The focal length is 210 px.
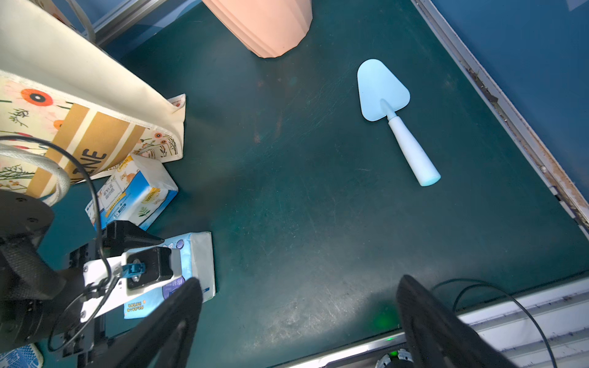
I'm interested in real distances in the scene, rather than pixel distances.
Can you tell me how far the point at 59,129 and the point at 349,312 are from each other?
0.487 meters

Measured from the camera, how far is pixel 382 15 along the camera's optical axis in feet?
1.203

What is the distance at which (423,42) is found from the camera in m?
0.337

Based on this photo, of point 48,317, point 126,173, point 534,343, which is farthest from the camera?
point 126,173

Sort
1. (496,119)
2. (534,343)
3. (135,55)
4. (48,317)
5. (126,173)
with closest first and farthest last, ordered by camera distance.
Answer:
(48,317)
(534,343)
(496,119)
(126,173)
(135,55)

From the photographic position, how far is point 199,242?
0.346 meters

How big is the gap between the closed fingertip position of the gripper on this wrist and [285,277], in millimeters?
254

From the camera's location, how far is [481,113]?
29.5 cm

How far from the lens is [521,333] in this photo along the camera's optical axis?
0.241m

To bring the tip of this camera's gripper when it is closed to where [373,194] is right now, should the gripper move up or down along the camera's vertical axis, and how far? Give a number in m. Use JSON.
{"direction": "up", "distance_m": 0.021}

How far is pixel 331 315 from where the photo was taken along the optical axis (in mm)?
299

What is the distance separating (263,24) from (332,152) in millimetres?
222

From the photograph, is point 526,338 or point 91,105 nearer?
point 526,338

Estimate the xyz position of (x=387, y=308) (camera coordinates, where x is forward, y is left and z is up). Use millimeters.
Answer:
(282, -127, -171)

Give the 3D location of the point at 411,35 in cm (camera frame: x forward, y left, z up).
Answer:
(34.5, -19.6, 21.7)

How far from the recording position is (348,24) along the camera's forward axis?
383mm

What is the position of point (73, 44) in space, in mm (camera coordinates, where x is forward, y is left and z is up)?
(308, 333, 180)

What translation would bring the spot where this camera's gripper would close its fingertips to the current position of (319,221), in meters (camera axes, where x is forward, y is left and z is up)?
(0.234, -0.039, -0.020)

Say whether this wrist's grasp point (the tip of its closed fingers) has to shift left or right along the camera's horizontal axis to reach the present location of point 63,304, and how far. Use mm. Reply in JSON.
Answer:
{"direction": "left", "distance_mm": 230}

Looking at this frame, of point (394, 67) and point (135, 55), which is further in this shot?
point (135, 55)

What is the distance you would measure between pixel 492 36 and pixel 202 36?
0.550 meters

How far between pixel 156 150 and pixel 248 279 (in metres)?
0.313

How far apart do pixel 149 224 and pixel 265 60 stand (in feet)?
1.264

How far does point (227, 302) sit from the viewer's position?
0.346 meters

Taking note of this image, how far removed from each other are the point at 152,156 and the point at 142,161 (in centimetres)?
4.6

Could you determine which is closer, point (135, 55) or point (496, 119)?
point (496, 119)

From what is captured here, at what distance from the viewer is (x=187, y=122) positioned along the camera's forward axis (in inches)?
17.51
